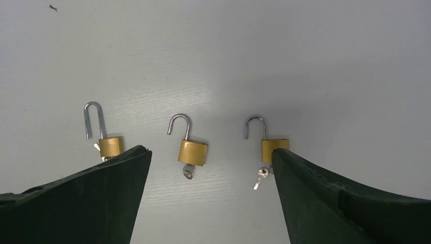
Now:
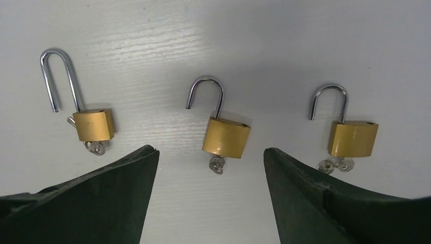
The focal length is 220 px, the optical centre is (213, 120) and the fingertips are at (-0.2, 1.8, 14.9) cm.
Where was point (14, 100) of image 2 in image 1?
[64, 133]
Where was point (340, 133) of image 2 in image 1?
[266, 146]
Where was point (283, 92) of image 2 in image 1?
[226, 122]
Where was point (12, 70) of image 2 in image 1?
[67, 115]
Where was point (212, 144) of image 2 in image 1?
[184, 156]
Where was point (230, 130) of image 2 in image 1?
[195, 146]
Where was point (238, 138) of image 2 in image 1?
[201, 151]
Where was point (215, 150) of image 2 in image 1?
[186, 160]
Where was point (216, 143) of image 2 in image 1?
[187, 155]
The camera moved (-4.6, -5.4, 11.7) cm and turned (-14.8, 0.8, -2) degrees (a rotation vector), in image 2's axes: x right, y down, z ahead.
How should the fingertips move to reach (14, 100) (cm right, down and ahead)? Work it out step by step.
In image 1: (64, 133)
Lens distortion: small
With the camera's turn undone = (64, 133) rotated by (14.8, -0.8, 2) degrees = (57, 70)
Parallax in x = 57 - 14 = 43 px
Pixels from centre = 57 - 213 = -156 px
Depth = (focal length * move right - pixels from centre * move ahead) / parallax = (220 * (-4.6) - (-156) * 11.7) / 43 = (-1012 - (-1825.2)) / 43 = 813.2 / 43 = 18.9 cm
Right of the camera ≈ -17.4 cm
Down from the camera ≈ -1.8 cm
Offset = (right, down, depth) - fingertips = (-17.4, -1.8, 18.9) - (-0.2, 1.8, 14.9) = (-17.2, -3.6, 4.0) cm
Between the fingers? no
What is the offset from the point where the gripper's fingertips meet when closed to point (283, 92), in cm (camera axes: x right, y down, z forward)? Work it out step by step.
In image 1: (226, 122)
Lens distortion: small
With the camera's turn undone = (226, 122) rotated by (14.8, -0.8, 2) degrees = (224, 64)
Parallax in x = 224 - 283 = -59 px
Pixels from centre = 224 - 213 = 11 px
Depth = (focal length * move right - pixels from centre * move ahead) / parallax = (220 * (-4.6) - 11 * 11.7) / (-59) = (-1012 - 128.7) / (-59) = -1140.7 / (-59) = 19.3 cm
Right of the camera = (x - centre x) * depth / focal length = (283 - 213) * 19.3 / 220 = 6.1 cm
Down from the camera = (y - centre y) * depth / focal length = (92 - 120) * 19.3 / 220 = -2.5 cm
Offset = (right, down, depth) - fingertips = (6.1, -2.5, 19.3) - (-0.2, 1.8, 14.9) = (6.3, -4.3, 4.4) cm
Between the fingers? no
